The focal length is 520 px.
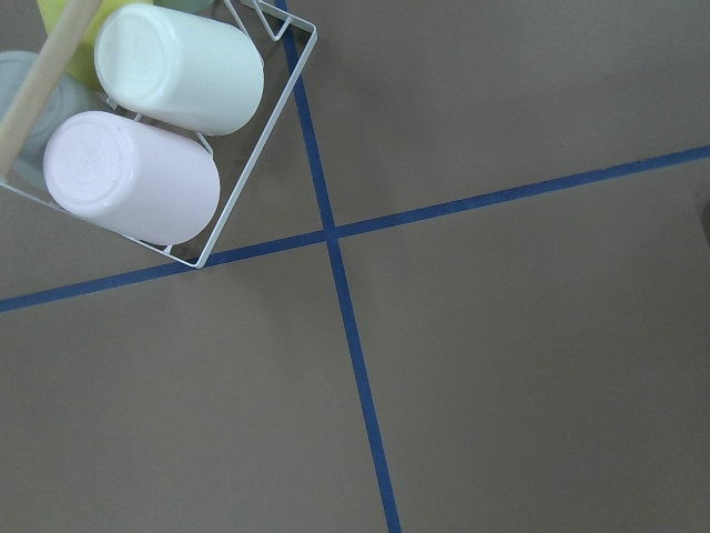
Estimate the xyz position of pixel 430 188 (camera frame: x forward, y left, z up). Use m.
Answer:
(0.431, -0.063, 0.068)

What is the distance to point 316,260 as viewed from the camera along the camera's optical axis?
1.400ft

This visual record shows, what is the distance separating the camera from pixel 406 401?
1.361 feet

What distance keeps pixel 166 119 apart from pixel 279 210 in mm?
138

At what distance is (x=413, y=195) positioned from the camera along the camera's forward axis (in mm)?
431

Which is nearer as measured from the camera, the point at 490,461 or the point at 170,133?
the point at 170,133

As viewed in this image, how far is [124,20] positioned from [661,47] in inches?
16.67

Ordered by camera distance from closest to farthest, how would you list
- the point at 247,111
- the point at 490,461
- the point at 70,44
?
1. the point at 70,44
2. the point at 247,111
3. the point at 490,461

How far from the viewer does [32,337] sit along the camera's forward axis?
423 millimetres

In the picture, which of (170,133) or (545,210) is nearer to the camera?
(170,133)

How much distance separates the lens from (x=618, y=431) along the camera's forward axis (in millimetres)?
410

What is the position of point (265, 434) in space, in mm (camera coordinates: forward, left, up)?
(414, 72, -132)

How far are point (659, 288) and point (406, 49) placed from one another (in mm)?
290

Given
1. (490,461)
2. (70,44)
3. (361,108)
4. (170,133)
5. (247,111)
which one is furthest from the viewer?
(361,108)

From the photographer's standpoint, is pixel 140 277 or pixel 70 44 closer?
pixel 70 44

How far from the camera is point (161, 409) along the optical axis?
0.416m

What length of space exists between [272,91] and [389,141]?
0.358 ft

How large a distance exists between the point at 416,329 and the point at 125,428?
0.813 ft

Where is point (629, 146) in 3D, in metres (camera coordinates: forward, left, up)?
(0.432, -0.230, 0.104)

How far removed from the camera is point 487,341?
1.373 ft

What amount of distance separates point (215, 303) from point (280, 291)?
0.054 meters

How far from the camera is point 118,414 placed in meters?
0.416

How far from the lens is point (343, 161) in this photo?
434 millimetres
